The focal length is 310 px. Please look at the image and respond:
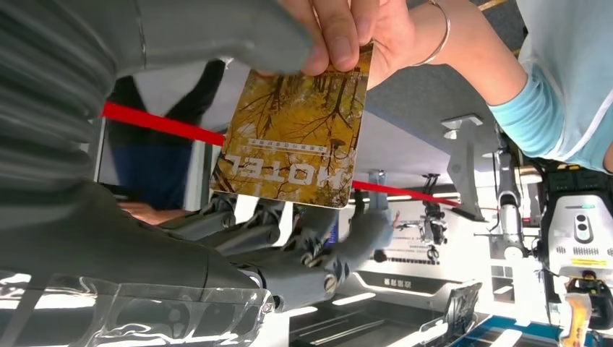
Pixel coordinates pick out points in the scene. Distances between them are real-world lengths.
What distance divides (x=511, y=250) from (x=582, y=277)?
296 mm

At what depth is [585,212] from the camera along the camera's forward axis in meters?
1.436

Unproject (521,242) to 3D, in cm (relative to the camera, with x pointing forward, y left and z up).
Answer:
(164.7, -115.4, -34.6)

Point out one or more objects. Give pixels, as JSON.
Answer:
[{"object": "golden room key card", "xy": [296, 133]}]

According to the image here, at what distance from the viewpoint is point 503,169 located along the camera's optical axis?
175.3 centimetres

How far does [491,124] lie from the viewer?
3.357 metres

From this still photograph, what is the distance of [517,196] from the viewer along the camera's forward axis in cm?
170.0

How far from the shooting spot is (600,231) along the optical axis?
1.392m

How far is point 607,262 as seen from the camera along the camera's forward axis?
1.380m

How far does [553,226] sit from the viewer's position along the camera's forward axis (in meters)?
1.514

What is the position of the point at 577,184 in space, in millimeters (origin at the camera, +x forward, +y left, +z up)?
(1497, -1325, -34)

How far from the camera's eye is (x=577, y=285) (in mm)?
1467
